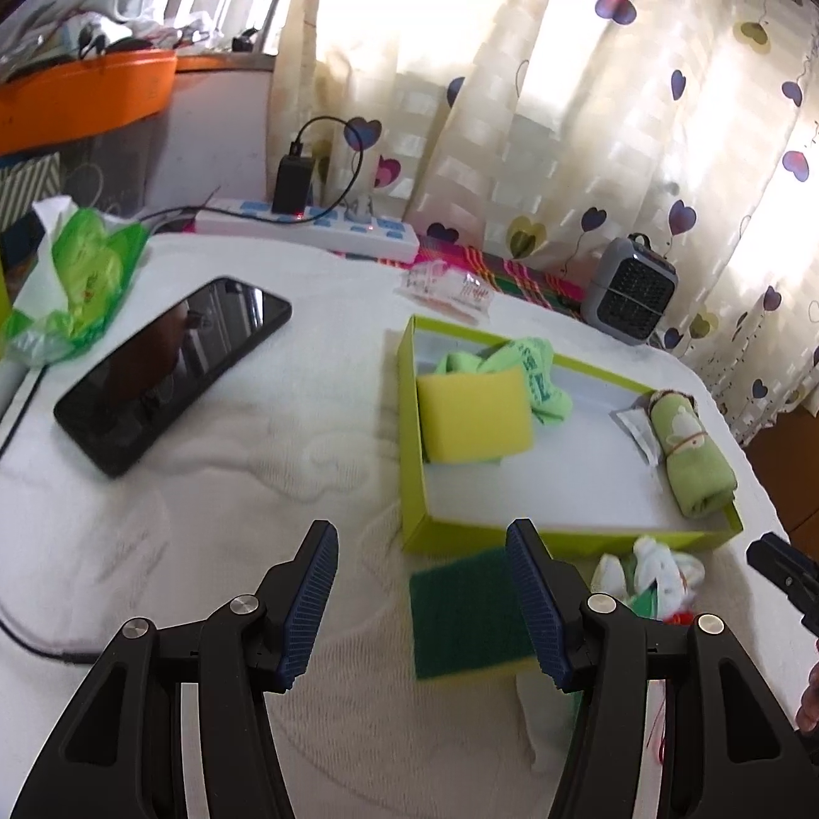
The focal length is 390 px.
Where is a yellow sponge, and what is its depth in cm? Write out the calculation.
Location: (475, 416)
Opposite edges: (472, 373), (479, 460)
Apparent size = sqrt((479 - 472)**2 + (460 - 373)**2) = 87 px
True size ~ 4.5 cm
Distance = focal length * true size / apparent size = 390 * 4.5 / 87 = 20.2 cm
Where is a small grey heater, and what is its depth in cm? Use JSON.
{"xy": [632, 285], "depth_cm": 41.6}
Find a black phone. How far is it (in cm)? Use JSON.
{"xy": [114, 413], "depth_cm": 15.8}
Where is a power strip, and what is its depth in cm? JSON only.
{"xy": [377, 237], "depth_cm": 38.5}
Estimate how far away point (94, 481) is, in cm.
14.0
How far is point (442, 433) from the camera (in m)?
0.188
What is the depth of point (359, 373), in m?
0.245
